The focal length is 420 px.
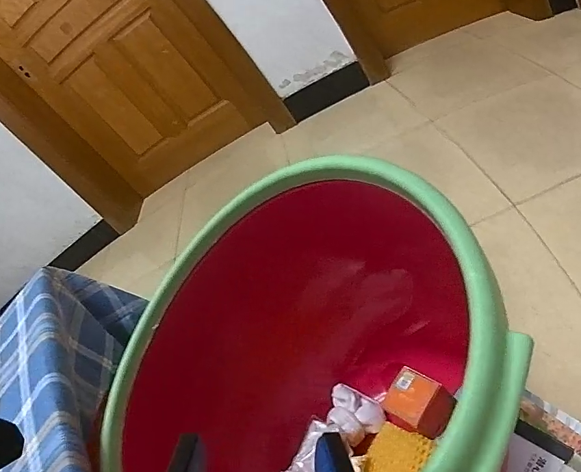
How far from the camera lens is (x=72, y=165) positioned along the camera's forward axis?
171.8cm

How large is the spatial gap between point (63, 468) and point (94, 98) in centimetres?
192.7

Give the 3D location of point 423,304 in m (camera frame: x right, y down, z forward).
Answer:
(0.105, 0.051, 0.318)

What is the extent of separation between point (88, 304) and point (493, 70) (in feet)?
4.88

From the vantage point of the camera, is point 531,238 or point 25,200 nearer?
point 531,238

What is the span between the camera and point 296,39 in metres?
1.54

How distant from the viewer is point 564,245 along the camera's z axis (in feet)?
2.38

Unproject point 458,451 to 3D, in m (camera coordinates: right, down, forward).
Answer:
(0.059, 0.069, 0.121)

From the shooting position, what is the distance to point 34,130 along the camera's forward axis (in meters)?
1.57

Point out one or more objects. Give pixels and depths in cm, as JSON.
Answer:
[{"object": "blue plaid tablecloth", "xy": [31, 384], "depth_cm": 25.7}, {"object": "small orange box", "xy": [417, 394], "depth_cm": 33.2}]

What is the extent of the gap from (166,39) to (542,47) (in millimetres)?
1509

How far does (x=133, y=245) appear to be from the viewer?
179.1 centimetres

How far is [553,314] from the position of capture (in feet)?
2.10

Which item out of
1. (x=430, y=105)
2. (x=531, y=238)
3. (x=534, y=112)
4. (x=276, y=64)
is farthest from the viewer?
(x=276, y=64)

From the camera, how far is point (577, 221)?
747 millimetres

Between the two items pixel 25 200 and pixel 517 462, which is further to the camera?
pixel 25 200

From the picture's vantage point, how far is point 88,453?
0.20 meters

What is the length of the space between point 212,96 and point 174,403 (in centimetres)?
175.7
